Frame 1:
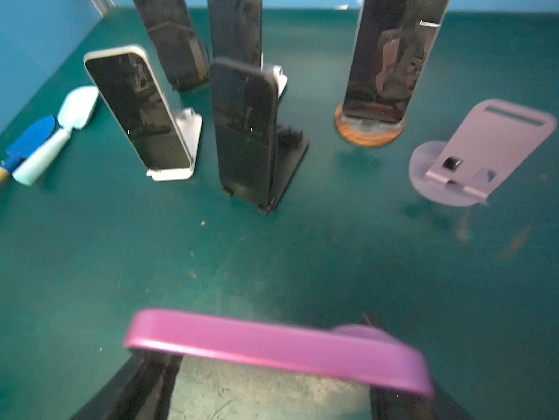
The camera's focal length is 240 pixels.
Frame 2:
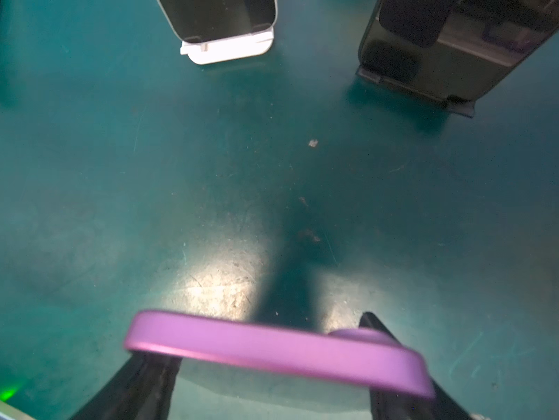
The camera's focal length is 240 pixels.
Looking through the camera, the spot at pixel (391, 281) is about 165 millimetres away.
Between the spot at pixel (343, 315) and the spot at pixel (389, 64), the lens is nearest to the spot at pixel (389, 64).
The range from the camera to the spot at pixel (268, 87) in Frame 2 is 170 millimetres.
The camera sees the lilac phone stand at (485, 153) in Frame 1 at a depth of 229 millimetres.
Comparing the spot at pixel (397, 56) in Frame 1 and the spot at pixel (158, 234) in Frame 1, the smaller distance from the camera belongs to the spot at pixel (397, 56) in Frame 1.
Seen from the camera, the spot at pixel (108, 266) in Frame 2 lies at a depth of 185 millimetres.
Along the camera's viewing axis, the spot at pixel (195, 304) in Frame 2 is 178 millimetres out.
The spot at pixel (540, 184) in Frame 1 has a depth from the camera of 284 millimetres.
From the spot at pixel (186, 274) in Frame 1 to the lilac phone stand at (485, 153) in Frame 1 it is 331 millimetres.
